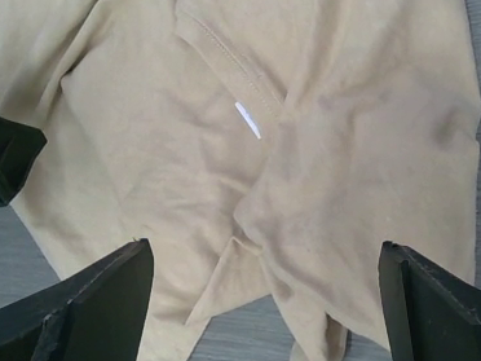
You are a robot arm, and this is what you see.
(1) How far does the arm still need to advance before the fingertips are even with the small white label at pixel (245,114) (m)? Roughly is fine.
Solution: About 0.18 metres
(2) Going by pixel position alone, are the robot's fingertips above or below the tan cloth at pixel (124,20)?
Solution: Below
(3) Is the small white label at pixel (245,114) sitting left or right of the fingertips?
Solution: Left
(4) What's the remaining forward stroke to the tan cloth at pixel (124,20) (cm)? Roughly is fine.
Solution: About 27 centimetres
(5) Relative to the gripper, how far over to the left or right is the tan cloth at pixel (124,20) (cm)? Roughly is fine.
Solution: 11 centimetres left
